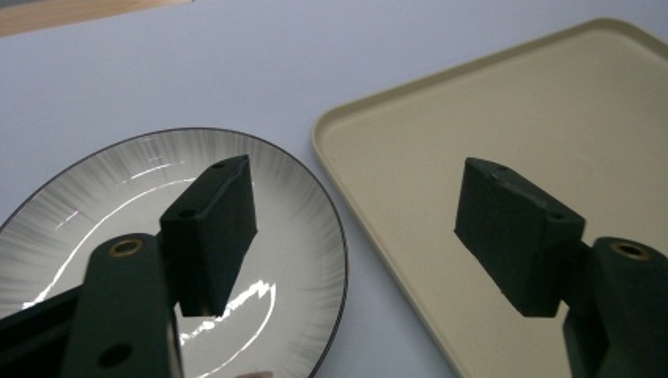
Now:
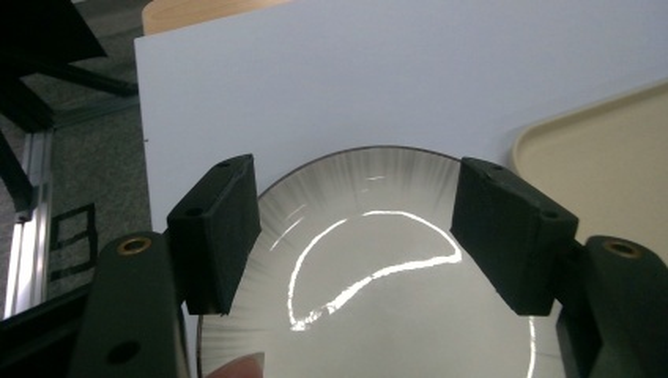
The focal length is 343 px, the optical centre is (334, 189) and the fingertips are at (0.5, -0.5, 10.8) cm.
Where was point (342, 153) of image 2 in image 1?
[146, 137]
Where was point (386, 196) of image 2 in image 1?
[195, 173]
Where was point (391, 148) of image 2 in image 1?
[193, 130]
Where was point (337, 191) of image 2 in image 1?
[145, 170]
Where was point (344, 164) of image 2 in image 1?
[149, 146]
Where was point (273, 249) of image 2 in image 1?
[65, 224]
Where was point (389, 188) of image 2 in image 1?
[196, 164]
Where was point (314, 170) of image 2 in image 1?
[116, 152]
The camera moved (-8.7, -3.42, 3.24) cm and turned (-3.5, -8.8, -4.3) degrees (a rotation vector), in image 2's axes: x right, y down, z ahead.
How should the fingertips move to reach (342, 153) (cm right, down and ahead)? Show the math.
In image 1: (146, 137)
Lens distortion: small
Corrected for the turn = (146, 137) rotated by (3.5, 8.8, 4.3) degrees = (213, 108)
Shift in x = 213 − 342 = -129 px
Pixels from centre = 213 − 334 = -121 px
Depth = (focal length × move right − pixels from centre × move ahead) ÷ shift = (343 × (-8.7) − (-121) × 3.24) ÷ (-129) = (-2984.1 − (-392.04)) ÷ (-129) = -2592.06 ÷ (-129) = 20.1 cm
Right of the camera = (x − centre x) × depth ÷ focal length = (342 − 334) × 20.1 ÷ 343 = 0.5 cm
Down from the camera = (y − centre y) × depth ÷ focal length = (153 − 189) × 20.1 ÷ 343 = -2.1 cm
From the fingertips = (right, down, depth) − fingertips = (0.5, -2.1, 20.1) − (0.5, -0.5, 10.8) = (0.0, -1.6, 9.3) cm
Would the fingertips close on that exact spot? no
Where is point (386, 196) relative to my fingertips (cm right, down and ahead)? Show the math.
In image 1: (195, 173)
Lens distortion: small
Corrected for the turn = (195, 173) rotated by (3.5, 8.8, 4.3) degrees = (255, 145)
Shift in x = 255 − 386 = -131 px
Pixels from centre = 255 − 334 = -79 px
Depth = (focal length × move right − pixels from centre × move ahead) ÷ shift = (343 × (-8.7) − (-79) × 3.24) ÷ (-131) = (-2984.1 − (-255.96)) ÷ (-131) = -2728.14 ÷ (-131) = 20.8 cm
Right of the camera = (x − centre x) × depth ÷ focal length = (386 − 334) × 20.8 ÷ 343 = 3.2 cm
Down from the camera = (y − centre y) × depth ÷ focal length = (196 − 189) × 20.8 ÷ 343 = 0.4 cm
From the fingertips = (right, down, depth) − fingertips = (3.2, 0.4, 20.8) − (0.5, -0.5, 10.8) = (2.7, 0.9, 10.0) cm
Would the fingertips close on that exact spot? no
